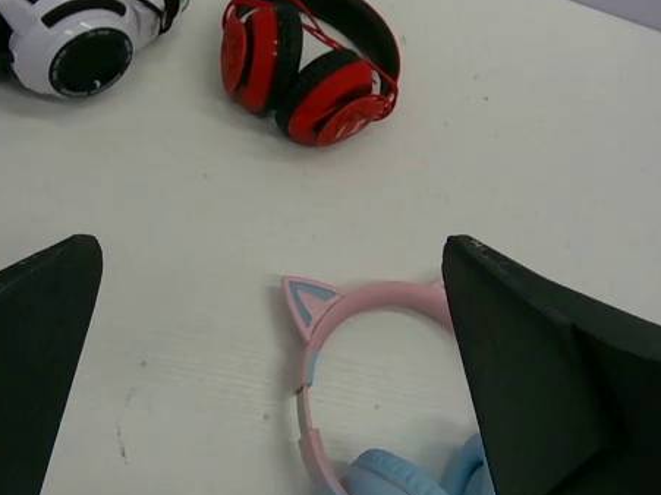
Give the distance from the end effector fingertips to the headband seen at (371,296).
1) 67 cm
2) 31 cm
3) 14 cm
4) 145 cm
2
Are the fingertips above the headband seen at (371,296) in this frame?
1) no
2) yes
2
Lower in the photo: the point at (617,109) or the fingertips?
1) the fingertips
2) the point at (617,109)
1
